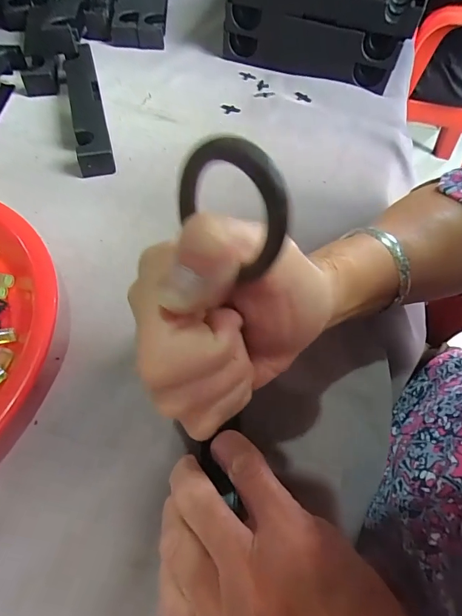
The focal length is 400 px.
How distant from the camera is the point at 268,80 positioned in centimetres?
45.6

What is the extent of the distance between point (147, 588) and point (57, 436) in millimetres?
94

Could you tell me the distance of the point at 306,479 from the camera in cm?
22.9

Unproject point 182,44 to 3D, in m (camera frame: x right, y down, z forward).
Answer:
(-0.060, -0.327, 0.493)

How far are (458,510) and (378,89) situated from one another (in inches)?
17.03

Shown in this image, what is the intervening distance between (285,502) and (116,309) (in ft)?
0.57

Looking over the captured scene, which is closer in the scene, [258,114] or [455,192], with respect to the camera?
[455,192]

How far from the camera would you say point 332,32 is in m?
0.43

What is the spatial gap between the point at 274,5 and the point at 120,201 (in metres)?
0.28

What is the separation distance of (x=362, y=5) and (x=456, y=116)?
592 mm

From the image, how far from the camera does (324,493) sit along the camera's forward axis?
0.23 m

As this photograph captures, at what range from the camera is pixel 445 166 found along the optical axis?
125.6 centimetres

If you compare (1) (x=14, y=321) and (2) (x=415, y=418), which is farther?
(2) (x=415, y=418)

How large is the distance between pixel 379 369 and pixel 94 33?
500mm

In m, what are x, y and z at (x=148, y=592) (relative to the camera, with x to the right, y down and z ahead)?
(-0.041, 0.142, 0.198)

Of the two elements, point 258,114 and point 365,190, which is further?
point 258,114

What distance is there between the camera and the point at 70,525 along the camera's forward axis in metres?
0.21

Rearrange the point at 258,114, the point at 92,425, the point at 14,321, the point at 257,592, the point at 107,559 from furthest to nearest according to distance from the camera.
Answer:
1. the point at 258,114
2. the point at 14,321
3. the point at 92,425
4. the point at 107,559
5. the point at 257,592

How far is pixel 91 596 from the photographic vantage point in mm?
197

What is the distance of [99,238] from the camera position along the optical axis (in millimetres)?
322

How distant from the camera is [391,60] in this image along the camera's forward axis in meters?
0.43

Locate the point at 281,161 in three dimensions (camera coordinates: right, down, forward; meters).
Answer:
(0.048, -0.142, 0.385)

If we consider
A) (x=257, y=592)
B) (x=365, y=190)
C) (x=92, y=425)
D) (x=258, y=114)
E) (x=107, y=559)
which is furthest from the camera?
(x=258, y=114)
